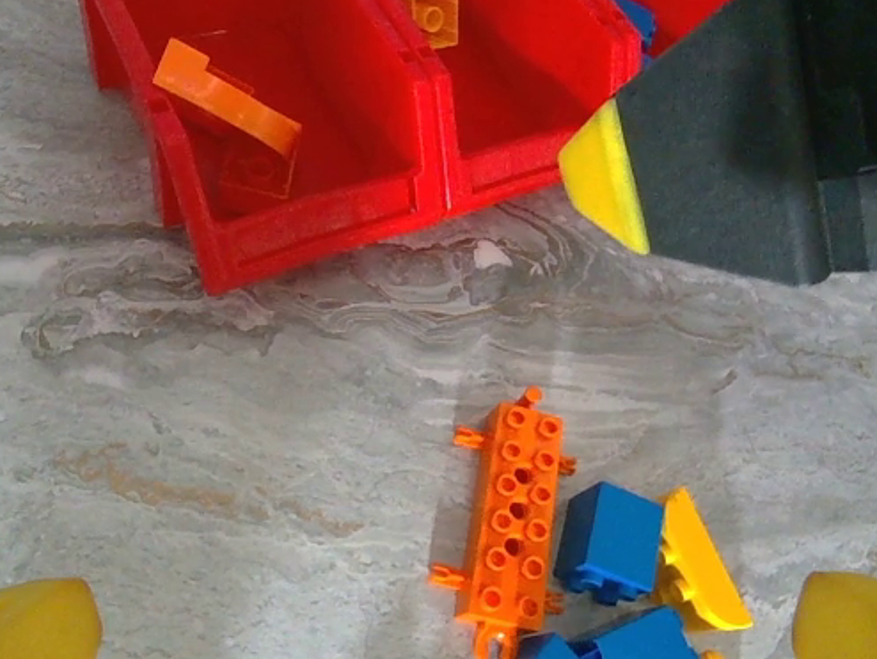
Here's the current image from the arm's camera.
1. If motion from the long orange lego at pixel column 505, row 601's position to the curved orange lego at pixel column 695, row 583's position continued one more equal step, would it end up to the right or left of the curved orange lego at pixel column 695, row 583?
right
2. To slide the long orange lego at pixel column 505, row 601 away from the curved orange lego at pixel column 695, row 583, which way do I push it, right or left, from the camera's view?
left
